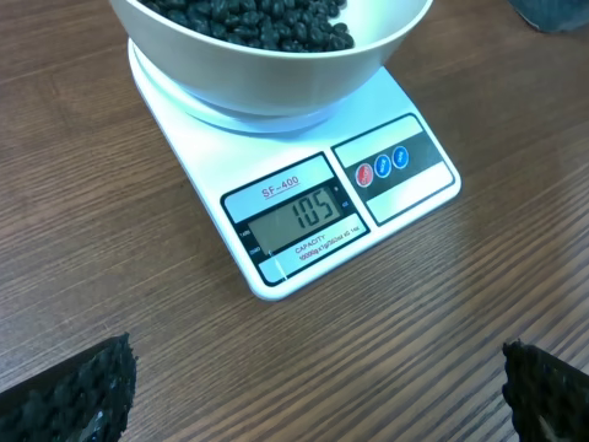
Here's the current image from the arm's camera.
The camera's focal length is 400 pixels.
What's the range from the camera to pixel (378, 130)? 24.9 centimeters
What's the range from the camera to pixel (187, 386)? 20.0 centimeters
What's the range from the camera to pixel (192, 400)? 19.8 centimeters
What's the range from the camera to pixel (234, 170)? 22.2 centimeters
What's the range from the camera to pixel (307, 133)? 23.8 centimeters
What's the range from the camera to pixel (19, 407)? 6.6 centimeters
